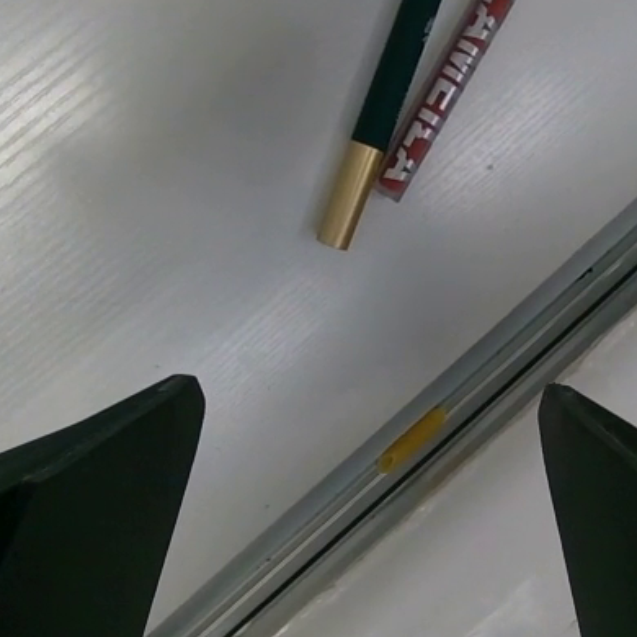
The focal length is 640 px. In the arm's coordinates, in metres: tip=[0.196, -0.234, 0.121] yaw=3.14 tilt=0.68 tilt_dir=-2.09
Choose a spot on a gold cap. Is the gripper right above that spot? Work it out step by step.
Gold cap: at (348, 198)
Where the gripper would land: (273, 285)
Error right in the image: about 0.027 m
Error up in the image: about 0.033 m
Image right, in the arm's axes = (cos(yaw), sin(yaw)) = (cos(3.14), sin(3.14)) = (-1.000, 0.002)
Image up, in the arm's axes = (-sin(yaw), cos(yaw)) = (-0.002, -1.000)
Move = error right * image right + error up * image up = 0.027 * (-1.000, 0.002) + 0.033 * (-0.002, -1.000) = (-0.027, -0.033) m
Target = tip + move = (0.196, -0.234) + (-0.027, -0.033) = (0.169, -0.267) m
Length of the move = sqrt((-0.027)^2 + (-0.033)^2) = 0.043 m
Lined up (within 0.02 m)? 0.043 >= 0.02, so no
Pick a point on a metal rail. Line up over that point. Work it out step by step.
Metal rail: at (570, 317)
Where the gripper would land: (273, 285)
Error right in the image: about 0.140 m
Error up in the image: about -0.029 m
Image right, in the arm's axes = (cos(yaw), sin(yaw)) = (cos(3.14), sin(3.14)) = (-1.000, 0.002)
Image up, in the arm's axes = (-sin(yaw), cos(yaw)) = (-0.002, -1.000)
Move = error right * image right + error up * image up = 0.140 * (-1.000, 0.002) + (-0.029) * (-0.002, -1.000) = (-0.140, 0.029) m
Target = tip + move = (0.196, -0.234) + (-0.140, 0.029) = (0.056, -0.205) m
Length of the move = sqrt((-0.140)^2 + 0.029^2) = 0.143 m
Already lined up (within 0.02 m)? 0.143 >= 0.02, so no
